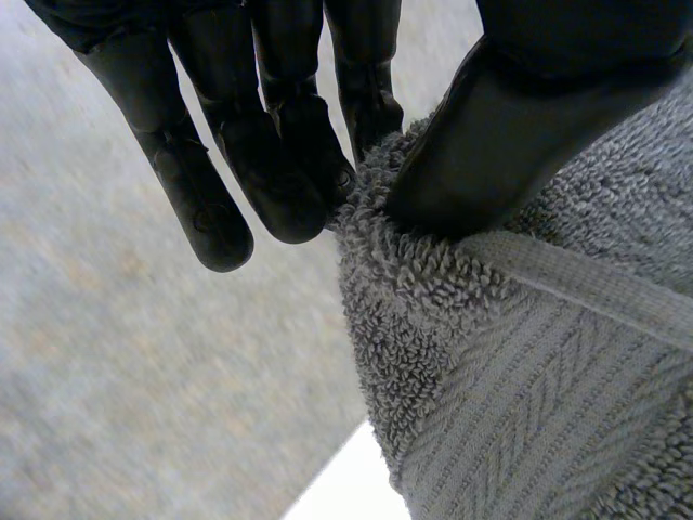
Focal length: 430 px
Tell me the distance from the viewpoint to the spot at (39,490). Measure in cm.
The picture puts the spot at (39,490) at a depth of 52.5 cm.

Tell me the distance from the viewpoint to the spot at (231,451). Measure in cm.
The picture puts the spot at (231,451) at a depth of 60.1 cm.

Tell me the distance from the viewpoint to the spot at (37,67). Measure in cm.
The picture puts the spot at (37,67) at a depth of 53.1 cm.

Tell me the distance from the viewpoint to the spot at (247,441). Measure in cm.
The picture puts the spot at (247,441) at a depth of 60.9 cm.

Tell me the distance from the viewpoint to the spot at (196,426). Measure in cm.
The picture puts the spot at (196,426) at a depth of 58.7 cm.

